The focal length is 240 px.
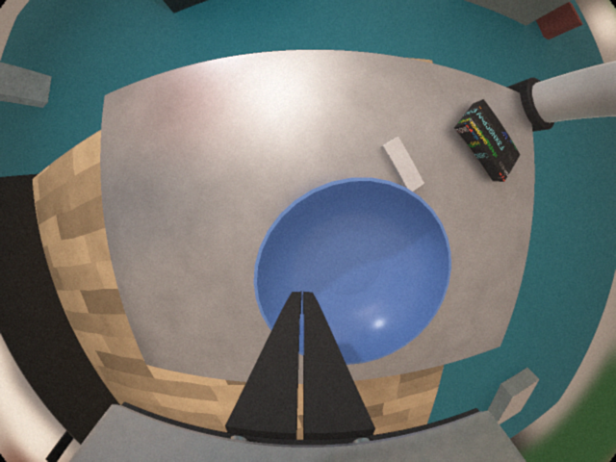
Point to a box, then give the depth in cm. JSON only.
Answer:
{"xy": [488, 141], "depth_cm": 21.3}

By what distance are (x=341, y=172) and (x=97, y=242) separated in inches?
14.39

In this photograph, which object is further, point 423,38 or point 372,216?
point 423,38

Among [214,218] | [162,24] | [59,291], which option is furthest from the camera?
[162,24]

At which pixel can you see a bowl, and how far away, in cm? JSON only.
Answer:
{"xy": [357, 264], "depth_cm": 26.4}

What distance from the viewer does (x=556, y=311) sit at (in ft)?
4.15

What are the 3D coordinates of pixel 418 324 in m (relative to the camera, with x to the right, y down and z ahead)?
(0.120, 0.102, 0.225)

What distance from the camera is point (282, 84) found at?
22.6 centimetres

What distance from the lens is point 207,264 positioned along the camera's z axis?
0.27m

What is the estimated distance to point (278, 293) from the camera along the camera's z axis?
239 mm

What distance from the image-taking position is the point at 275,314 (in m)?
0.23

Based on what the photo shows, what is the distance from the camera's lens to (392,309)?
0.26 m

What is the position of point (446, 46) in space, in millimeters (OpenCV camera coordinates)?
(775, -1034, 876)

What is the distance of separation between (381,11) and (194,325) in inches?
60.60

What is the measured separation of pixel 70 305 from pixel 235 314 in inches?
15.20

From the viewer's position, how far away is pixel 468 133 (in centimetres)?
21.9

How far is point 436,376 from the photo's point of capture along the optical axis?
0.31 metres

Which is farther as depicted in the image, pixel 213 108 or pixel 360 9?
pixel 360 9

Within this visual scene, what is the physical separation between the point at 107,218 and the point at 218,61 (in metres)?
0.26

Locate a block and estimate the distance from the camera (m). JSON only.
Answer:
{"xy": [402, 164], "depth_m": 0.235}
